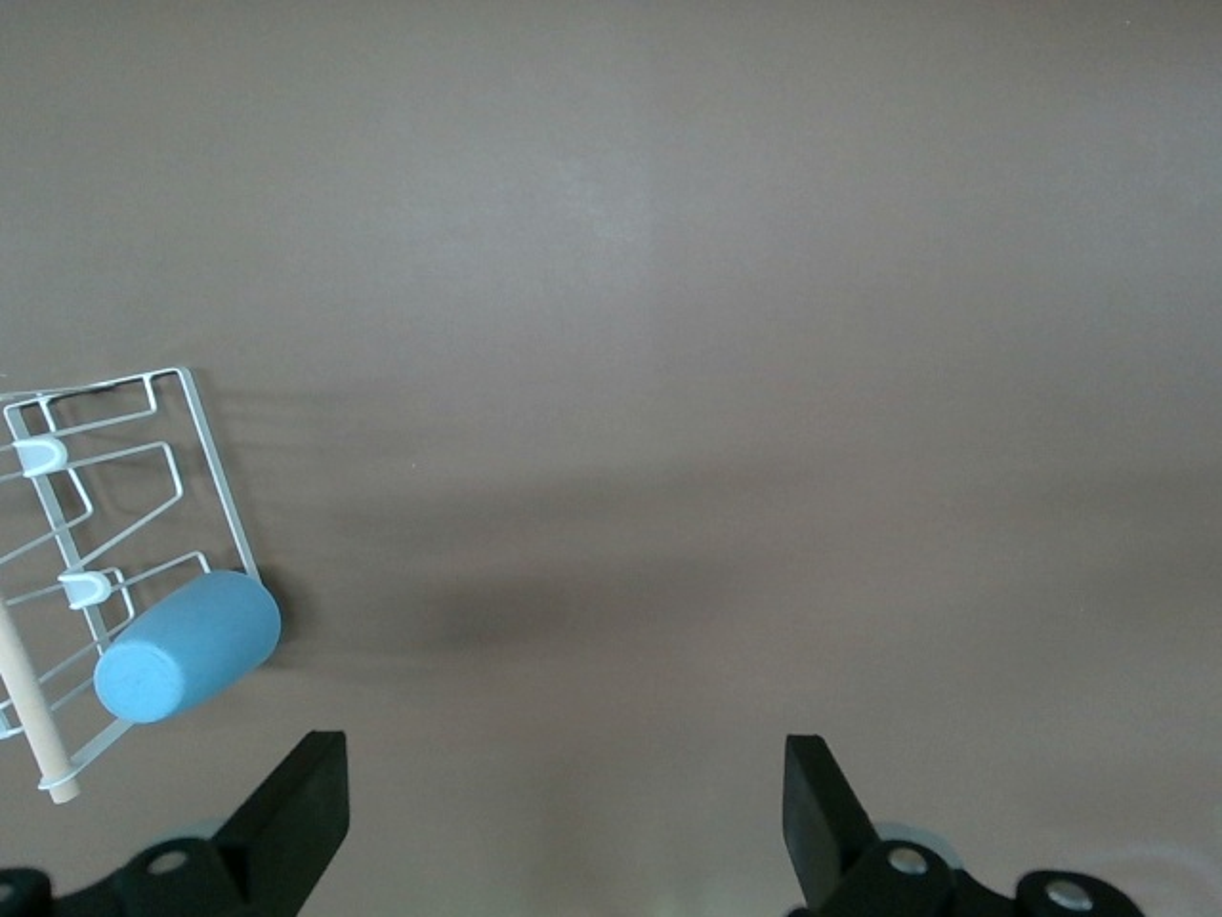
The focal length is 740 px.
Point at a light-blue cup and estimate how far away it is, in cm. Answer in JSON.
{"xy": [214, 629], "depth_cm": 49.0}
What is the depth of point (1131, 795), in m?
0.68
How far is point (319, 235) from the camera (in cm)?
54.0
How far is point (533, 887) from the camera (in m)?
0.66
